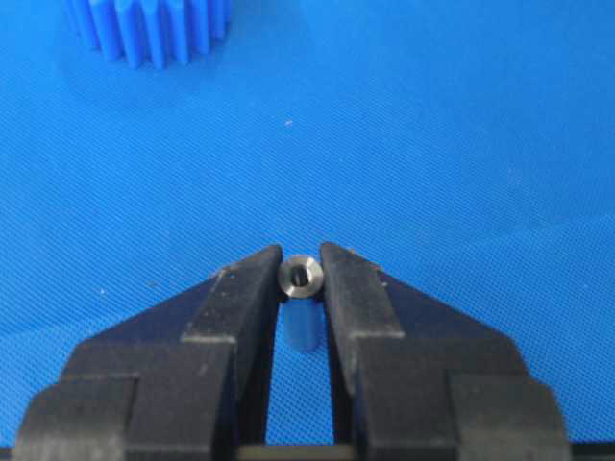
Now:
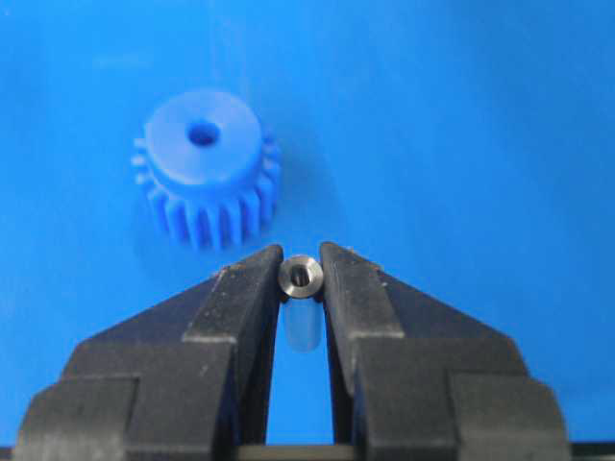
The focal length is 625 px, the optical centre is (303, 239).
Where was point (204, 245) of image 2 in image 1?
[143, 65]
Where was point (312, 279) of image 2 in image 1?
moved
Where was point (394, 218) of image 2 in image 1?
[368, 38]
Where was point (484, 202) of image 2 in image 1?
[471, 23]
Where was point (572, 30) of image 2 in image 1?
out of view
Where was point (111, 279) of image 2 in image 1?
[32, 97]
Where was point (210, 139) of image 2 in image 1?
out of view
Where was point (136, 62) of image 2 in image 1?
out of view
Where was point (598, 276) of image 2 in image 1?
[601, 99]
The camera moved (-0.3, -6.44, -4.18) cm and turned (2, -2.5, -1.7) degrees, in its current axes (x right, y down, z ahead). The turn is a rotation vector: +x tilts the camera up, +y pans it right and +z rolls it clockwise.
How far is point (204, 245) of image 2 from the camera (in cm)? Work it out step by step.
In image 1: (143, 65)
Lens distortion: small
Corrected for the turn = (143, 65) rotated by (-2, 2.5, 1.7) degrees = (178, 86)
Parallax in y = 86 - 245 = -159 px
Pixels from centre = 86 - 239 = -153 px
Depth = (focal length * move down - pixels from centre * move ahead) / parallax = (625 * (-6.44) - (-153) * (-4.18)) / (-159) = (-4025 - 639.54) / (-159) = -4664.54 / (-159) = 29.3 cm
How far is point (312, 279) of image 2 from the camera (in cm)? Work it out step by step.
In image 1: it moved, so can't triangulate
Estimated depth: about 14.6 cm
